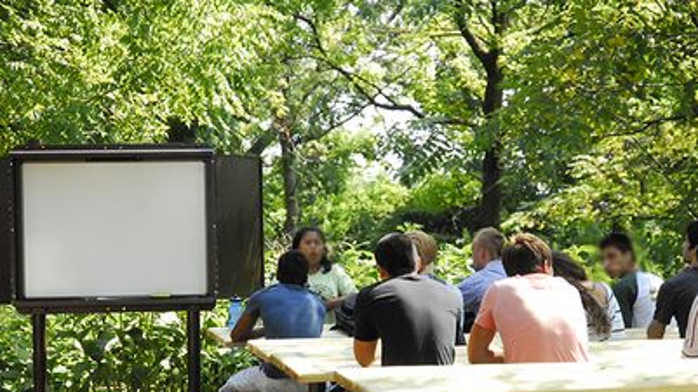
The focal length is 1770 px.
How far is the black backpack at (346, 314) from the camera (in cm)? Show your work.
Edges: (351, 293), (347, 335)
Real size ~ 26.5 cm
Apparent size = sqrt((351 - 347)**2 + (335 - 293)**2) = 42 px
Depth = focal length * real size / apparent size = 1770 * 26.5 / 42 = 1116.8 cm
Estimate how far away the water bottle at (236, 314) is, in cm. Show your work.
Edges: (238, 297), (232, 328)
Real size ~ 22.0 cm
Apparent size = sqrt((238 - 232)**2 + (328 - 297)**2) = 32 px
Depth = focal length * real size / apparent size = 1770 * 22.0 / 32 = 1216.9 cm
